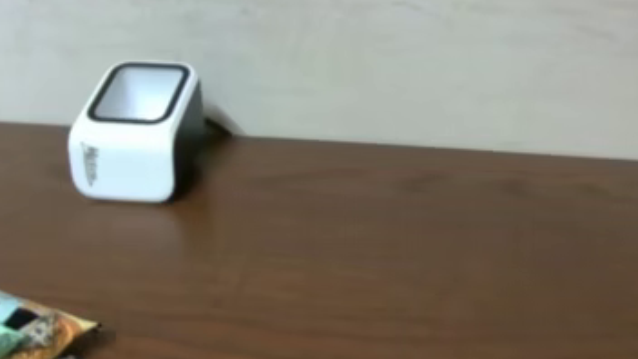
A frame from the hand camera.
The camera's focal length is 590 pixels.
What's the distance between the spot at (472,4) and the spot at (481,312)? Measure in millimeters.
294 mm.
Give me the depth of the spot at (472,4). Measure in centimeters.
52.8 cm.
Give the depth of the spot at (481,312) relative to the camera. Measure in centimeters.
36.2 cm.
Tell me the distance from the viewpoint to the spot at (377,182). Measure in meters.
0.526 m.
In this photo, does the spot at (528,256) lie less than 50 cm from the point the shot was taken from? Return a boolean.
True
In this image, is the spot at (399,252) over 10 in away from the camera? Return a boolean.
True
